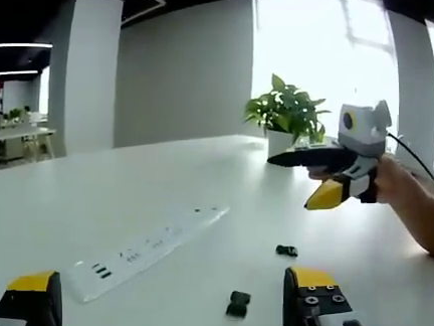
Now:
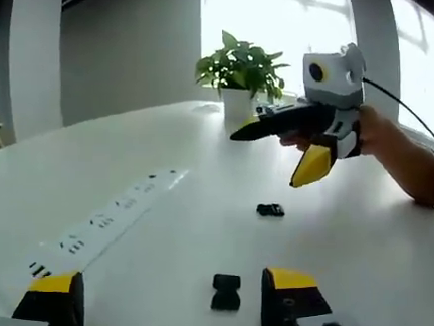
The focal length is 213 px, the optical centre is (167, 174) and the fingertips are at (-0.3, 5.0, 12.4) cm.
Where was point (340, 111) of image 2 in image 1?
[361, 157]
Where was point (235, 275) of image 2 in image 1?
[247, 293]
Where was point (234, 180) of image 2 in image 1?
[265, 221]
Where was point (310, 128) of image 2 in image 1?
[335, 168]
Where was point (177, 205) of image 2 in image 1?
[206, 244]
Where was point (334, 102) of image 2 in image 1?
[357, 149]
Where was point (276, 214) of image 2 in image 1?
[291, 254]
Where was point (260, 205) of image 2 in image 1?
[279, 246]
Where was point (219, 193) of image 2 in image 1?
[249, 231]
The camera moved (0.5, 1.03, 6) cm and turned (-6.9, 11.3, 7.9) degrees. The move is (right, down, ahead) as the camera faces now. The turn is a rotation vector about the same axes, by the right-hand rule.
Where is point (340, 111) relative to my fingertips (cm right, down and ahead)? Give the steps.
Same point in image 1: (361, 157)
Lens distortion: too large to triangulate
Depth: about 17.5 cm
Right of the camera: about 19.6 cm
Down from the camera: about -7.2 cm
From the fingertips = (right, down, depth) - fingertips = (19.6, -7.2, 17.5) - (-0.3, 5.0, 12.4) = (19.9, -12.2, 5.1) cm
Between the fingers? no
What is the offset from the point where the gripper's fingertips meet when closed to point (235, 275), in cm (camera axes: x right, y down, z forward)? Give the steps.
Same point in image 1: (247, 293)
Lens distortion: too large to triangulate
Depth: about 13.5 cm
Right of the camera: about 4.9 cm
Down from the camera: about 7.2 cm
From the fingertips = (right, down, depth) - fingertips = (4.9, 7.2, 13.5) - (-0.3, 5.0, 12.4) = (5.2, 2.2, 1.1) cm
Between the fingers? no
